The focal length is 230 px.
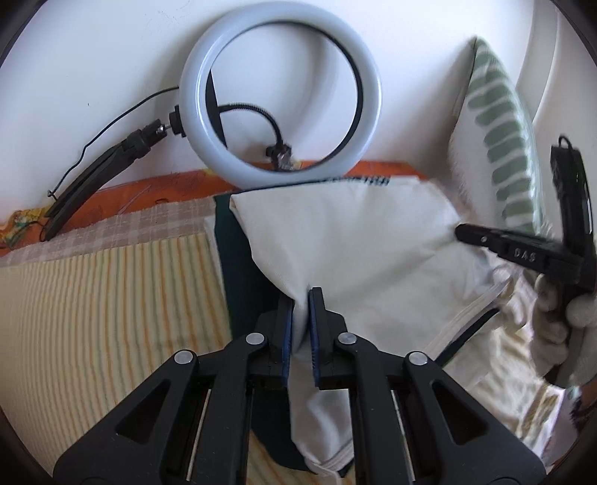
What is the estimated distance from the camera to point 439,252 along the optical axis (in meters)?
0.159

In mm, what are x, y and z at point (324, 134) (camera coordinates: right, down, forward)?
(40, -160, 334)

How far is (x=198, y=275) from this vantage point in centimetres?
17.7

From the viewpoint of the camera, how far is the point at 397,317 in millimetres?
119

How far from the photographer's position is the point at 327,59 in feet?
0.798

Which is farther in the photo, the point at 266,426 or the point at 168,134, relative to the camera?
the point at 168,134

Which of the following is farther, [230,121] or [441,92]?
[441,92]

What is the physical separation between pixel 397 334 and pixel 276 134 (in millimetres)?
255

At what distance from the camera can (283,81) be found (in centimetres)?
25.0

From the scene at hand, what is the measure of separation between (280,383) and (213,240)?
0.494ft

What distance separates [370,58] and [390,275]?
0.265m

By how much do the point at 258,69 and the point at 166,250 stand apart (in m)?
0.232

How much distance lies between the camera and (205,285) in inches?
6.77

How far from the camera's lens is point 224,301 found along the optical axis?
166 millimetres

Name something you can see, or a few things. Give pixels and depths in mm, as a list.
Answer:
- striped bedding [112, 299]: 139 mm

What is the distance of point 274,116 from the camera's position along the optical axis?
282mm

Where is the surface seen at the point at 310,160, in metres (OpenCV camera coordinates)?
(0.020, -0.124, 0.359)

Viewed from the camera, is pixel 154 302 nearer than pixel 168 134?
Yes
